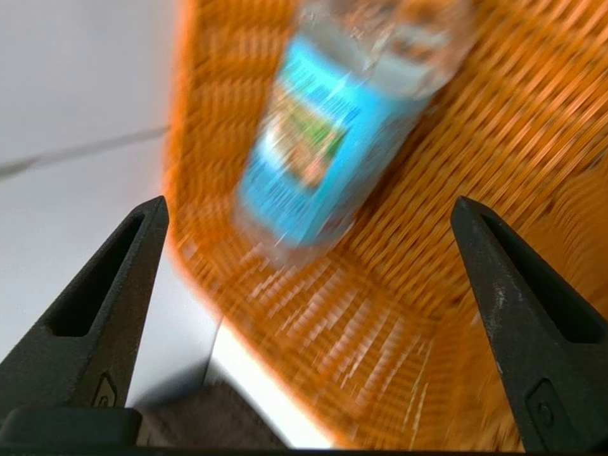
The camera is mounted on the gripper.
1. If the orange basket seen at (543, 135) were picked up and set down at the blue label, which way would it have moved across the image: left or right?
Left
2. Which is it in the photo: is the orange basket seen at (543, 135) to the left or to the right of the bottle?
Right
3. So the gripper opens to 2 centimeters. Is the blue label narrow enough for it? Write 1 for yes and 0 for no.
0
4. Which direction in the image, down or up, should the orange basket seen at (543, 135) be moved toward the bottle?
Up
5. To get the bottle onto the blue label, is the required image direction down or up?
Down
